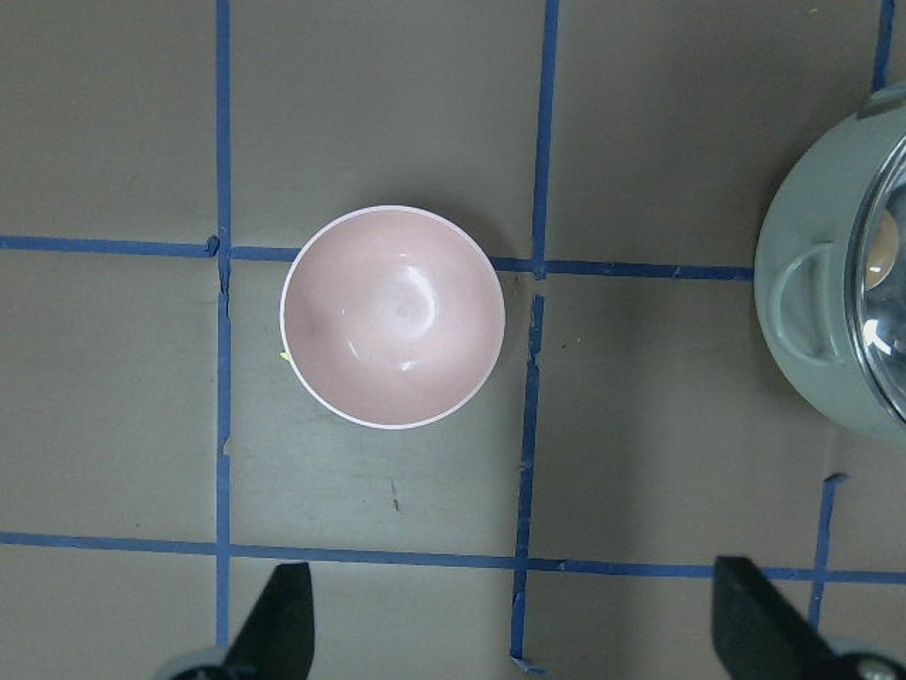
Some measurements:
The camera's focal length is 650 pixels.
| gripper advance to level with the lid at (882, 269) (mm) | 285 |
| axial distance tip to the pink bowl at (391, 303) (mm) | 342 |
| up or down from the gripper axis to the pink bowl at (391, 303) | up |
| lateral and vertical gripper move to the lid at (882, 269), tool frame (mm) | 272 right and 76 up |
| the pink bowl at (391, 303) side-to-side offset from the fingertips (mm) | 62 left |
